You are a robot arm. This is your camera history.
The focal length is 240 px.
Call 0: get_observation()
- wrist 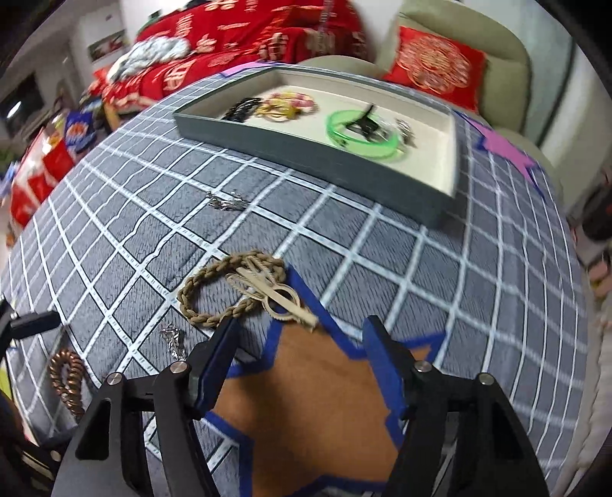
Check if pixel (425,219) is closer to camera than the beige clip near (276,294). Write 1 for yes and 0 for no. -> 0
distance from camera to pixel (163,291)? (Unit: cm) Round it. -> roughly 13 centimetres
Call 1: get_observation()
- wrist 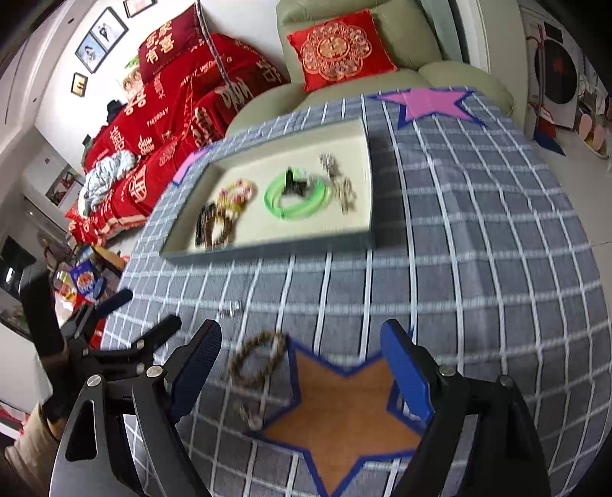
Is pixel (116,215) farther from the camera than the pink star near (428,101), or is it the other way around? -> pixel (116,215)
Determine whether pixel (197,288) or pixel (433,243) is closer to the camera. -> pixel (433,243)
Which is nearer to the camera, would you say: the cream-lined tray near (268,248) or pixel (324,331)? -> pixel (324,331)
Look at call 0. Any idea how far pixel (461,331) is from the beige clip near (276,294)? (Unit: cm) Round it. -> roughly 12 centimetres
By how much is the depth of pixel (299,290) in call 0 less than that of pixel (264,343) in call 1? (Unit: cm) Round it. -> 7 centimetres
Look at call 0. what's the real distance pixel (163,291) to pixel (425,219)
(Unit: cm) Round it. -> roughly 19 centimetres
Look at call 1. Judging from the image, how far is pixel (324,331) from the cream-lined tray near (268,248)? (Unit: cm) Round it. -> roughly 10 centimetres
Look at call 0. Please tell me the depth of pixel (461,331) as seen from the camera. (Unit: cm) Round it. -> roughly 12 centimetres
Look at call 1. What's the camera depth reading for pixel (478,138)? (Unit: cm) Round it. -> roughly 23 centimetres
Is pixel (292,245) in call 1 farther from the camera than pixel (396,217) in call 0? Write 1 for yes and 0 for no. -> 1
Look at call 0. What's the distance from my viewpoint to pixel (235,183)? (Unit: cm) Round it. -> roughly 18 centimetres
